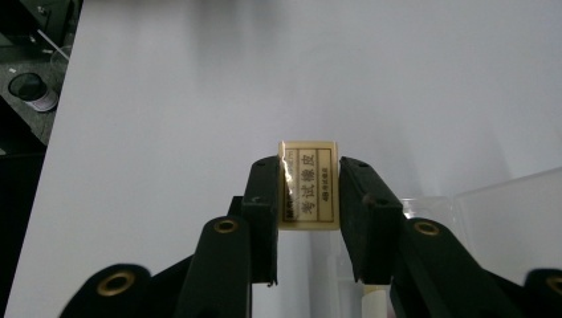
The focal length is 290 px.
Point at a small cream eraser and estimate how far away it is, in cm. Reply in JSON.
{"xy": [309, 195], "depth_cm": 9.5}
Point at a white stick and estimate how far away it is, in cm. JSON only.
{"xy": [58, 49], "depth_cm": 89.4}
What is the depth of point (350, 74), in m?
0.223
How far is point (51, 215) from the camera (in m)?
0.172
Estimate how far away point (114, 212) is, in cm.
17.4
